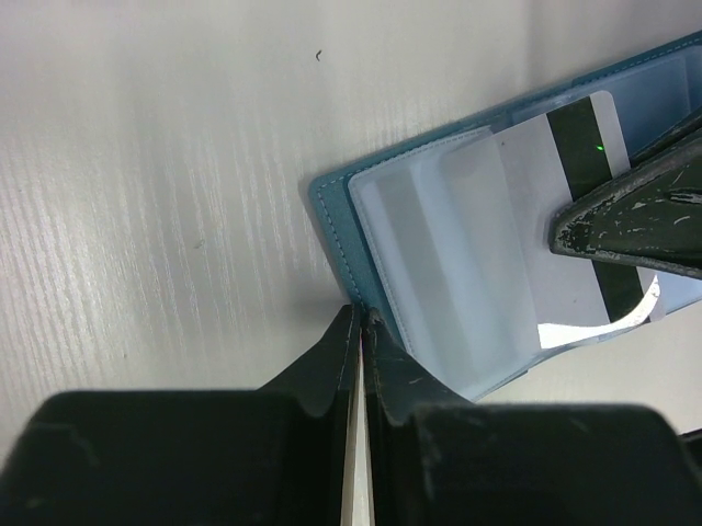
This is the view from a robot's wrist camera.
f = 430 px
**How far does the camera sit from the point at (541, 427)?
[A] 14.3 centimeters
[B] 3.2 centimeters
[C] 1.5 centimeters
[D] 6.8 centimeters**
B

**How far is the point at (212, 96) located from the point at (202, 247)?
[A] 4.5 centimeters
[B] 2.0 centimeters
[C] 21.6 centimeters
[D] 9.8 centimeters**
A

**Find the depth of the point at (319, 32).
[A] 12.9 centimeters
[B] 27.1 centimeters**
A

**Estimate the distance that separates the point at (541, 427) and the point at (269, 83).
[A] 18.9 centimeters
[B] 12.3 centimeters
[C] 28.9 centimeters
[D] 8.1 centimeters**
B

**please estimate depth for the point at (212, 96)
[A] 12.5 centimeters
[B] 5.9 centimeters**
A

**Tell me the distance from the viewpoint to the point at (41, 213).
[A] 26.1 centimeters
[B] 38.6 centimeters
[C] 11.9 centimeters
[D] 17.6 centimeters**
C

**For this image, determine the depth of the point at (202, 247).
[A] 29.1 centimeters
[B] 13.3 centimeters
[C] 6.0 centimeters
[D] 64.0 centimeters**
B

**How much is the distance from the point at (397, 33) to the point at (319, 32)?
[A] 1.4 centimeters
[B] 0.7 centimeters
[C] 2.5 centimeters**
C

